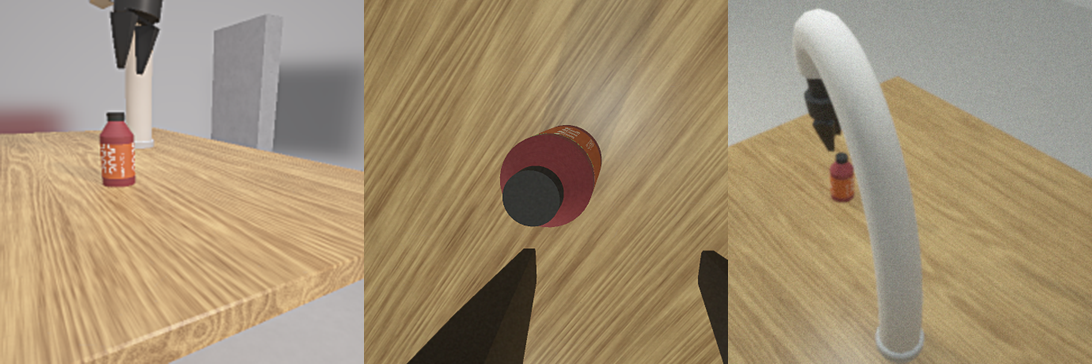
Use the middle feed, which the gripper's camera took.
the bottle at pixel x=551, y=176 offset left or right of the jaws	Left 1.1 in
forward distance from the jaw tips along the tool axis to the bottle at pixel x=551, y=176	3.0 in
